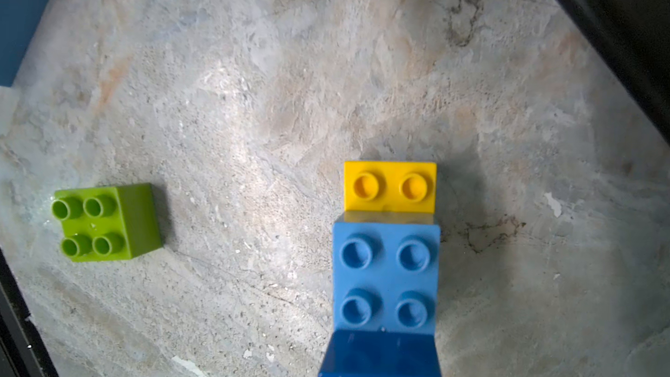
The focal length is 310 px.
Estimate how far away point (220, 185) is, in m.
0.155
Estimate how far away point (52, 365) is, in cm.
19.1
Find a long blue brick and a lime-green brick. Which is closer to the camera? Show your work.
Long blue brick: at (385, 259), depth ~ 9.8 cm
Lime-green brick: at (107, 217), depth ~ 14.3 cm
Compare the depths: 9.8 < 14.3
Closer: long blue brick
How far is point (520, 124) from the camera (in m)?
0.136
